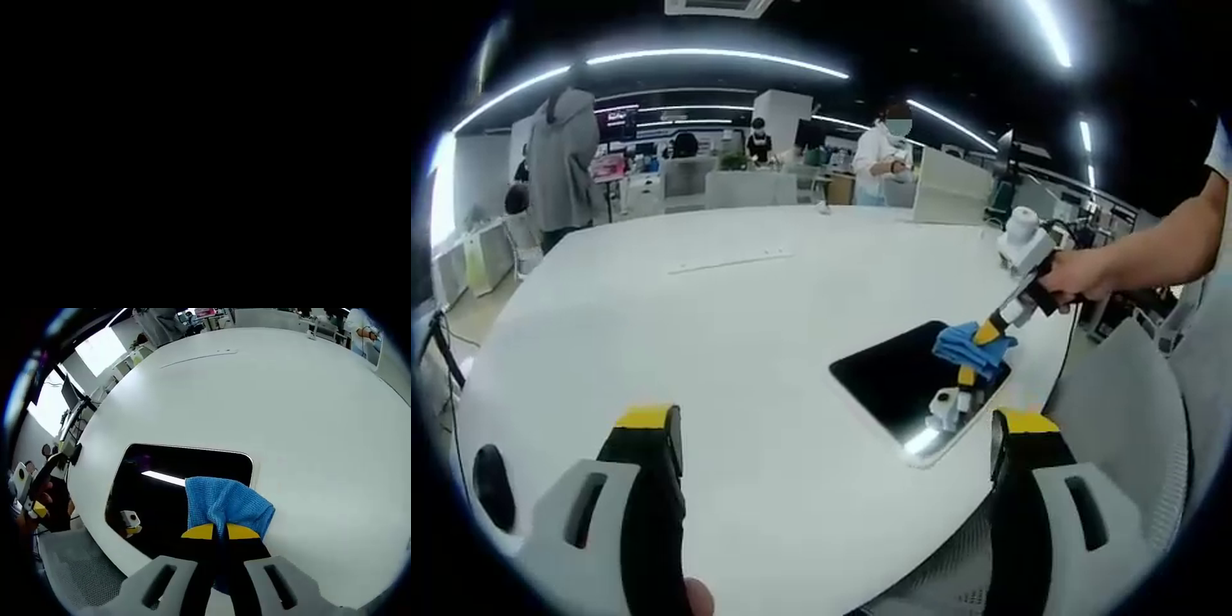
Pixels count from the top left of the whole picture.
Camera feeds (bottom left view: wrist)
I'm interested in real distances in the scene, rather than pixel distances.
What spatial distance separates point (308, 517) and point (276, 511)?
0.04 meters

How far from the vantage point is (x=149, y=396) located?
0.29 m

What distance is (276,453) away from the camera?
0.492ft

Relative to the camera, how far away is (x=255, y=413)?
18.3 centimetres

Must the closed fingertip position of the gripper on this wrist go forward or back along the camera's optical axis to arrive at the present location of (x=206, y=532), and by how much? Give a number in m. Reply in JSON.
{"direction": "back", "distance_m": 0.033}

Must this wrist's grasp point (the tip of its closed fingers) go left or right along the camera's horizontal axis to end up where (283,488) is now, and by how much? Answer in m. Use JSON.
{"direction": "right", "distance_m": 0.066}

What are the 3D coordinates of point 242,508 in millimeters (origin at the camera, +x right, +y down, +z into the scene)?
(26, 39, 112)

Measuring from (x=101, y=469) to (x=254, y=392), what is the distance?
1.182 feet

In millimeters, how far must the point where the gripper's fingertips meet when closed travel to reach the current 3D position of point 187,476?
69

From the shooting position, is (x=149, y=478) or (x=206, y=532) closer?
(x=206, y=532)

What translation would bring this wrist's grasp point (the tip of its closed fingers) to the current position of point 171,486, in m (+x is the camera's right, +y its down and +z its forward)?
(-0.063, -0.028, 0.038)

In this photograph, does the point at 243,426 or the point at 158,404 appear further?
the point at 158,404

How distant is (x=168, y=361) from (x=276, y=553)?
2.068 ft

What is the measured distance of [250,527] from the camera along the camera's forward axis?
0.11 m

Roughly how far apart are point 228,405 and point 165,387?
20.2 cm

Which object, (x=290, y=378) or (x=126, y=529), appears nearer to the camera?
(x=126, y=529)

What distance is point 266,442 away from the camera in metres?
0.16

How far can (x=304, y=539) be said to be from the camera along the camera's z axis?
0.339 ft

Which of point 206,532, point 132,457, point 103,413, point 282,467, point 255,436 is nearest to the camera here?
point 206,532

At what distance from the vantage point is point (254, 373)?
22.8 cm

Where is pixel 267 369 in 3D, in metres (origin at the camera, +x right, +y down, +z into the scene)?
(0.123, -0.213, 0.229)

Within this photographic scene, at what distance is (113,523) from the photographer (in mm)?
168

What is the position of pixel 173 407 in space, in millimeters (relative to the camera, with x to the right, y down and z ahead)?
(-75, -110, 238)

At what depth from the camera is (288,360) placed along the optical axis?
23.6cm

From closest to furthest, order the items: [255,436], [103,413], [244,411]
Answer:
[255,436] < [244,411] < [103,413]

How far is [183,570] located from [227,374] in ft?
1.05

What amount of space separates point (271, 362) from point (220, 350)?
0.20 m
